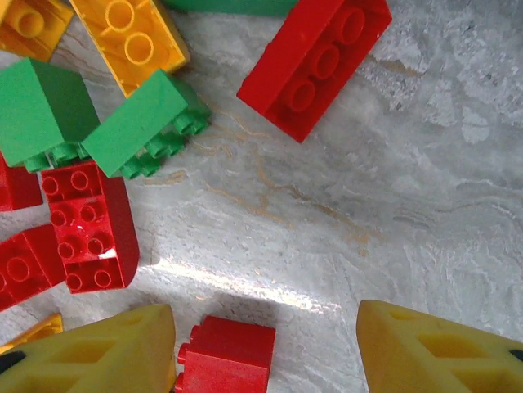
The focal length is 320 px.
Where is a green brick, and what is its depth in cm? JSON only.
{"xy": [47, 114], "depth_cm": 13.6}
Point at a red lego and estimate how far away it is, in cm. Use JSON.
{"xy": [324, 40], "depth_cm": 12.0}
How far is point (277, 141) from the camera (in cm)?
15.5
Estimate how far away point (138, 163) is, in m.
0.140
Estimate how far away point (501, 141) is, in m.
0.141
